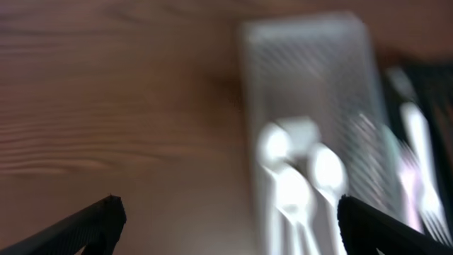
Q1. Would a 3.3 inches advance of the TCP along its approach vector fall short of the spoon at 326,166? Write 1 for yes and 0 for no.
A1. 1

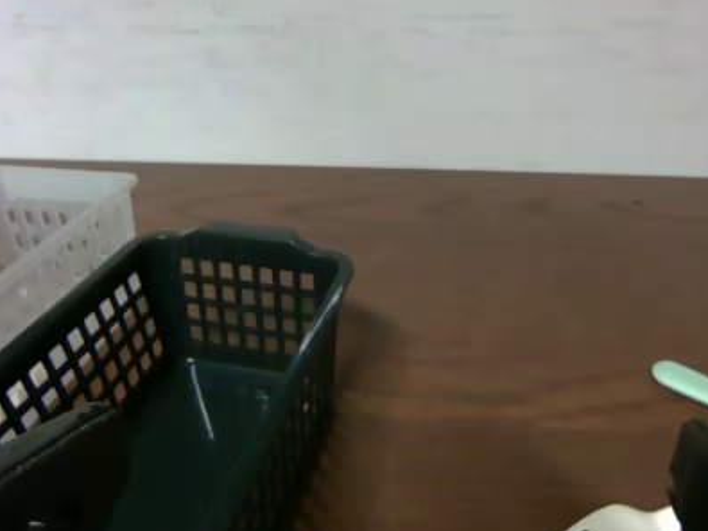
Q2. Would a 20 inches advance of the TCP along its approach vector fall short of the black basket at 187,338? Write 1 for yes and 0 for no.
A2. 0

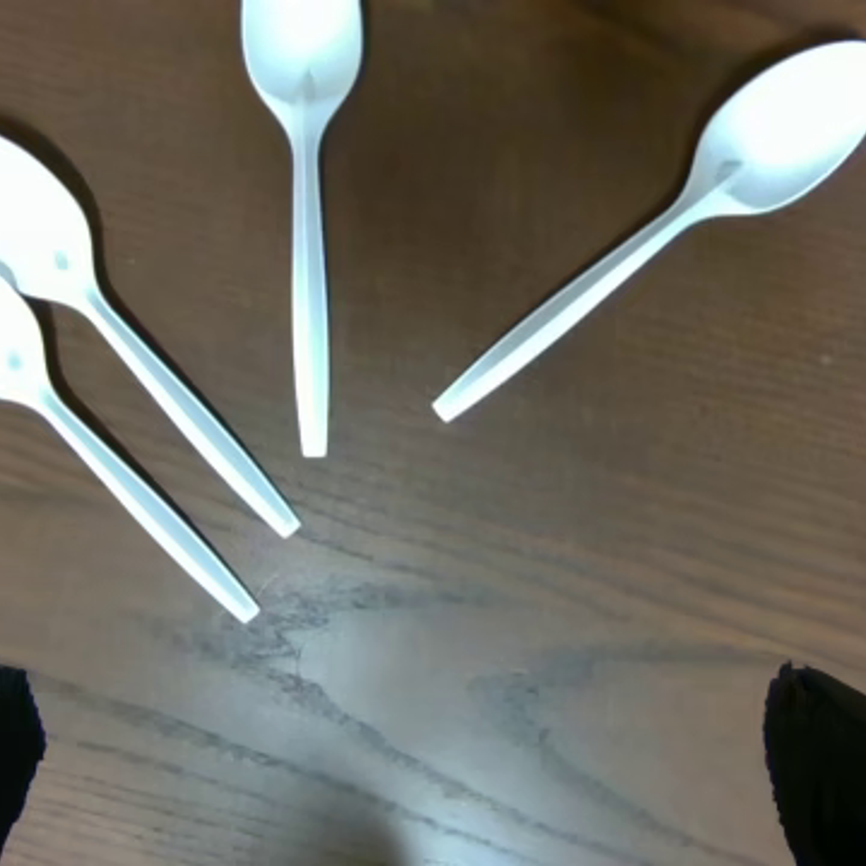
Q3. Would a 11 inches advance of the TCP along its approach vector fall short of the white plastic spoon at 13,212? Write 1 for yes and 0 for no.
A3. 0

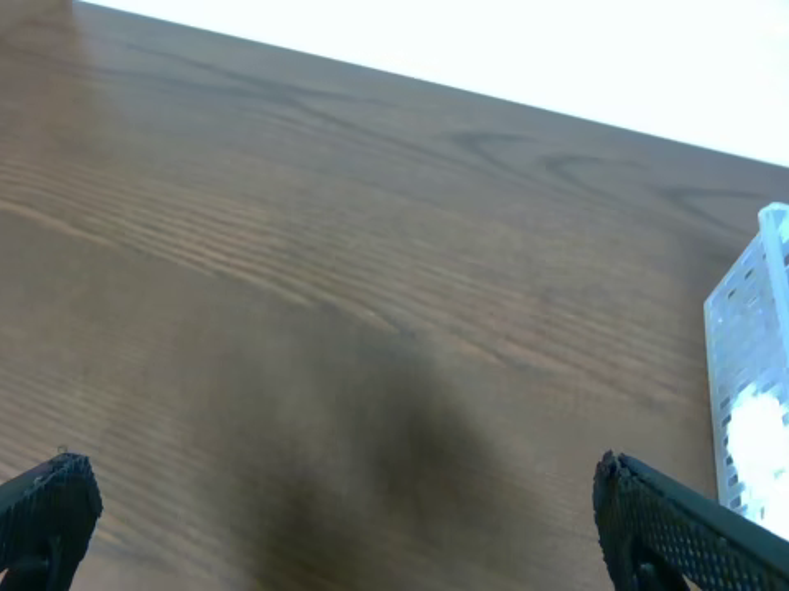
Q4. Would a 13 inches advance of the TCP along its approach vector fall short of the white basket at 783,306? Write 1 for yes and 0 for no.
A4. 0

